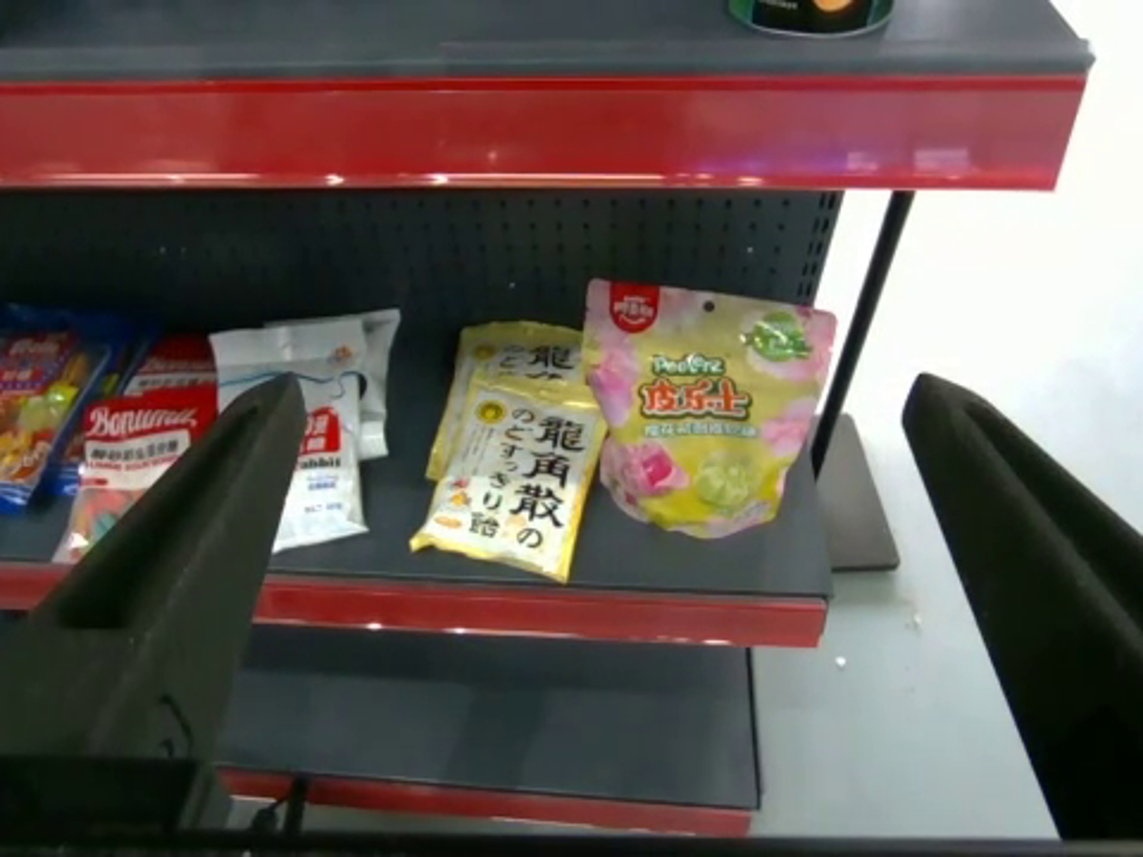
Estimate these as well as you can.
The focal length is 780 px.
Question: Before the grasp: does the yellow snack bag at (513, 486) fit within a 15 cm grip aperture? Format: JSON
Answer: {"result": true}

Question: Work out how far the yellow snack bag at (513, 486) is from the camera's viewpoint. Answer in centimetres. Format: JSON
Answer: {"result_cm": 64.6}

